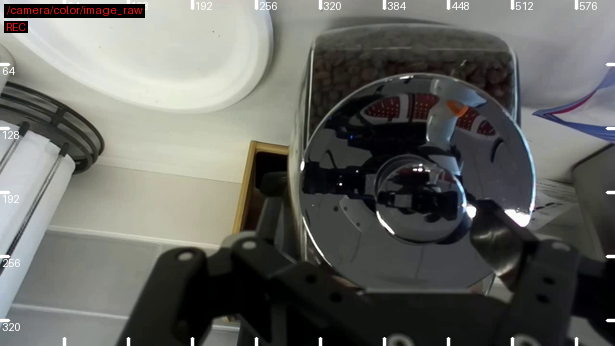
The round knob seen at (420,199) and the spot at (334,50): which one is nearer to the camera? I'd say the round knob seen at (420,199).
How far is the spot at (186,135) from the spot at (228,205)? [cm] Somewhere around 13.7 cm.
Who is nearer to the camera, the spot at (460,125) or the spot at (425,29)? It's the spot at (460,125).
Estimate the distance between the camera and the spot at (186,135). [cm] 44.6 cm.
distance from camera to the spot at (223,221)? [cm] The depth is 52.6 cm.
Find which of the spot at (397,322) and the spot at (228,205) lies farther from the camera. The spot at (228,205), by depth.
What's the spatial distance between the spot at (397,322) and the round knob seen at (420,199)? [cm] Roughly 11.9 cm in a straight line.
